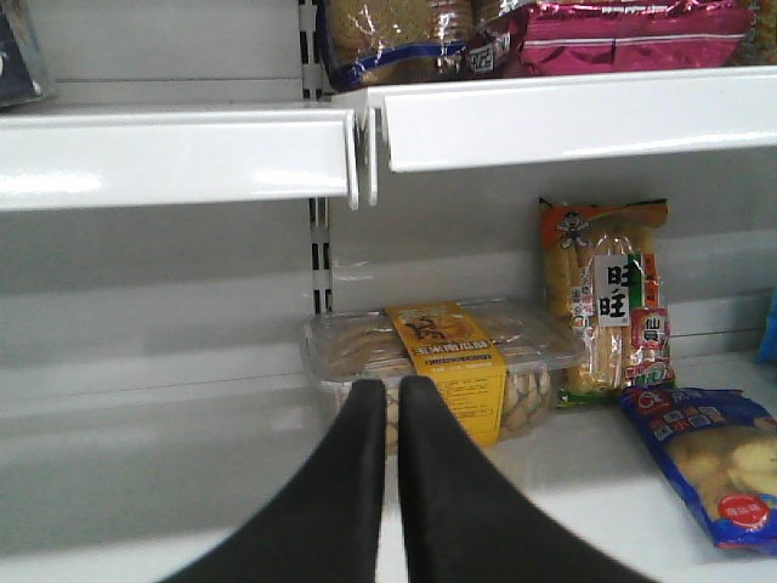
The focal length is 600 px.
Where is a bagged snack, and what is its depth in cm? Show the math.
Position in the image: (602, 284)
Edge pixels: (603, 207), (610, 400)
Size in the image = sqrt((610 - 603)^2 + (400 - 207)^2) = 193 px
Actual size ≈ 18.9 cm
Depth = focal length * actual size / size in the image = 600 * 18.9 / 193 = 58.8 cm
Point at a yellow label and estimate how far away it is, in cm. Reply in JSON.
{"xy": [452, 351], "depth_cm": 49.5}
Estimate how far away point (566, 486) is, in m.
0.472
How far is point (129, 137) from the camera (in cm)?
21.0
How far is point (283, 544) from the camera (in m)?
0.064
